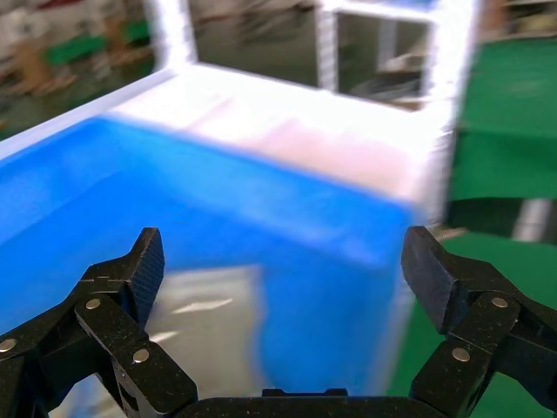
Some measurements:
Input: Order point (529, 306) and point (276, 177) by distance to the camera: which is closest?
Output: point (529, 306)
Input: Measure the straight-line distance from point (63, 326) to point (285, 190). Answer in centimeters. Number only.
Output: 28.3
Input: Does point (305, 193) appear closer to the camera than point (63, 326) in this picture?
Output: No.
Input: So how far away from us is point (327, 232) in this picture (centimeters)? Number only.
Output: 36.7
